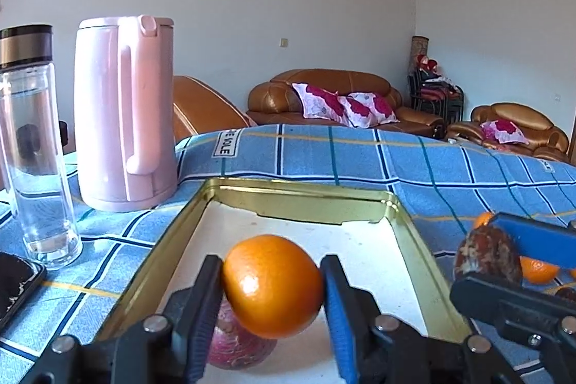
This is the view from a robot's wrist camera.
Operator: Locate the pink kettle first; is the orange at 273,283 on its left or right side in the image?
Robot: right
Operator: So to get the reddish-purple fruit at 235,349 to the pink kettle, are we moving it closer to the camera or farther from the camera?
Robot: farther
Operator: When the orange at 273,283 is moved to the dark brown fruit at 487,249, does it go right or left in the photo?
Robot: right
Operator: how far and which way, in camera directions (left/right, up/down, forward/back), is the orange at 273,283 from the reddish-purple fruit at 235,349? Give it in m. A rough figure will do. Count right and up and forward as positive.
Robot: (0.02, 0.05, -0.05)
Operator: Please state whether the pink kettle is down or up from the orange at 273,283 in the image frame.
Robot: up
